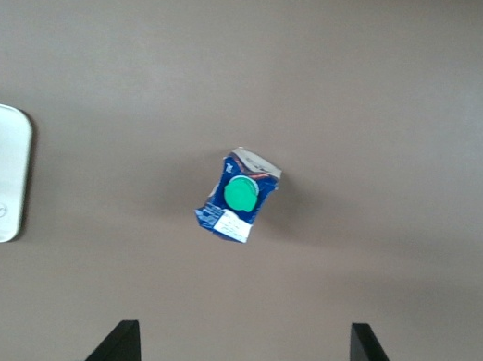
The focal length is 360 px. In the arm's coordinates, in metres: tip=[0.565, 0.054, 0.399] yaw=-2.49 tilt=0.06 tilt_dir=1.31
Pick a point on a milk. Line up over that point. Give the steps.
Milk: pixel (239, 197)
Going straight down, the gripper lands at: (274, 201)
Gap right in the image ≈ -0.029 m
Gap up in the image ≈ 0.035 m
Image right, in the arm's axes = (cos(yaw), sin(yaw)) = (cos(-2.49), sin(-2.49)) = (-0.795, -0.606)
Image up, in the arm's axes = (-sin(yaw), cos(yaw)) = (0.606, -0.795)
Move = gap right × image right + gap up × image up = -0.029 × (-0.795, -0.606) + 0.035 × (0.606, -0.795) = (0.044, -0.010) m
Goal = tip + move = (0.565, 0.054) + (0.044, -0.010) = (0.609, 0.044) m
Length of the move = √(0.044² + (-0.010)²) = 0.045 m
Lined up to begin with (within 0.02 m)? 0.045 ≥ 0.02, so no
